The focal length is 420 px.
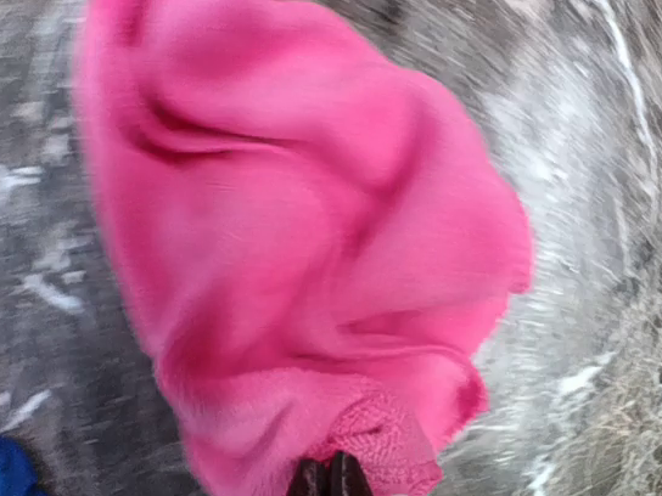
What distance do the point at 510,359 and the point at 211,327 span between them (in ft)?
0.352

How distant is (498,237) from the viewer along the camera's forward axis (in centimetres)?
13.3

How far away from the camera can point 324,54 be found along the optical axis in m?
0.137

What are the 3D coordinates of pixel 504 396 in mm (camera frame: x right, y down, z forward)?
(66, 56, 142)

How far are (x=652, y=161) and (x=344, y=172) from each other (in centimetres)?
12.9

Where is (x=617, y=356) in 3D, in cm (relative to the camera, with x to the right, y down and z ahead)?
(11.5, 4.3, 13.6)

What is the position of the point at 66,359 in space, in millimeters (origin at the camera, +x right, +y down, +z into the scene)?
(-127, 53, 167)

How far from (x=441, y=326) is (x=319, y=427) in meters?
0.052

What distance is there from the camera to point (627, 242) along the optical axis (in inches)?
5.36

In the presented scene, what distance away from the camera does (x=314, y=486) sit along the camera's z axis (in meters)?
0.076

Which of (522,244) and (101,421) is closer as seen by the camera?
(522,244)

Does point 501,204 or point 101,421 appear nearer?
point 501,204

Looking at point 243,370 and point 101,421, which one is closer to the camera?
point 243,370

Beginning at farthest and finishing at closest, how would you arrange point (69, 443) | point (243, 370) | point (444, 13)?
point (69, 443) → point (444, 13) → point (243, 370)

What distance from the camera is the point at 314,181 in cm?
13.6

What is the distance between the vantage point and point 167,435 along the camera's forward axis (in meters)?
0.160

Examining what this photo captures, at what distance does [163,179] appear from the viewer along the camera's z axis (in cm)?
14.1

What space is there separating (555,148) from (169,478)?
21.4 centimetres

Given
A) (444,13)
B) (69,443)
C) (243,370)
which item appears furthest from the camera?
(69,443)

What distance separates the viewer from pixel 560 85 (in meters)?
0.140

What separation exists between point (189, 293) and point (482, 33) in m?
0.148

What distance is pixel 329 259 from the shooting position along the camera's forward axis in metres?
0.132

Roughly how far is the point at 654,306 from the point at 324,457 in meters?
0.142
